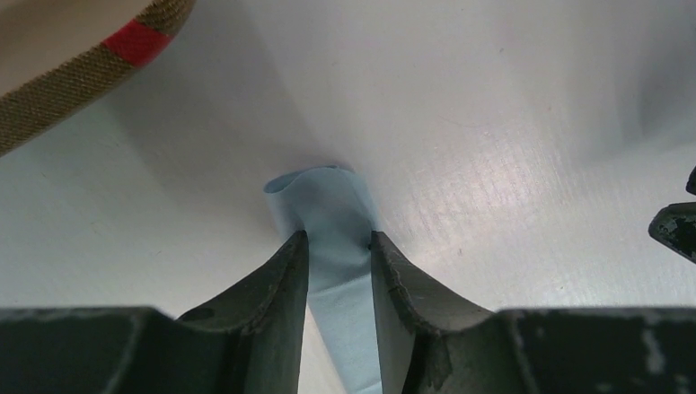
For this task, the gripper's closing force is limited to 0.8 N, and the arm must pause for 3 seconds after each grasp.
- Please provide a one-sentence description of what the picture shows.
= The picture shows a black two-fingered gripper over a pale surface with a folded bluish-grey piece of material between its fingers, part of a brown woven-looking item with a red patch at the upper left, and part of a black object at the right edge.
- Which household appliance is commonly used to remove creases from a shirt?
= A clothes iron
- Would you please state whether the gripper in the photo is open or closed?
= Partly open
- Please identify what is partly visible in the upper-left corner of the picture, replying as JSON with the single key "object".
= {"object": "item with a brown woven-looking rim and a red patch"}
- What's the range from the camera to the light-blue cloth at (x=320, y=192) (inches)?
= 5.6
- please estimate depth for the spot at (x=59, y=84)
[inches]
= 3.3
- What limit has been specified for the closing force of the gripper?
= The closing force of the gripper is limited to 0.8 N.
